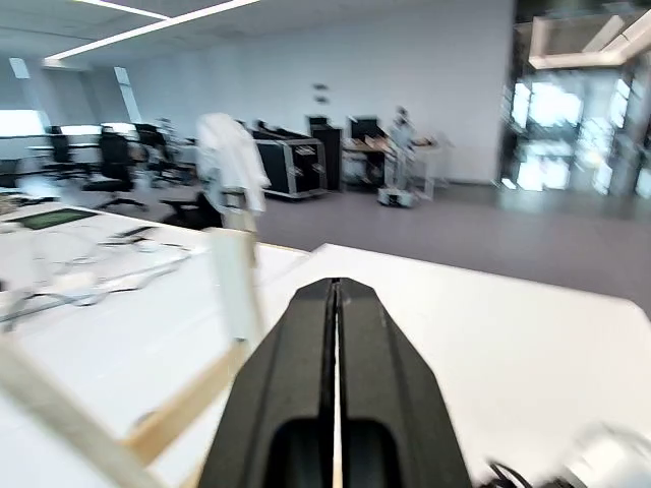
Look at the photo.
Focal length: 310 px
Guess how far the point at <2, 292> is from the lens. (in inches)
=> 22.7 inches.
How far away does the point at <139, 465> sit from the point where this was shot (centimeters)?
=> 18.7 centimeters.
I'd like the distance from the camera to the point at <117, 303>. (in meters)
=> 0.570 meters.
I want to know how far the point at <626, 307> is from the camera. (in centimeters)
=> 56.4 centimeters.
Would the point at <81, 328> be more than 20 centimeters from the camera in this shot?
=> Yes.
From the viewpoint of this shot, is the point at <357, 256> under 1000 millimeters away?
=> Yes.
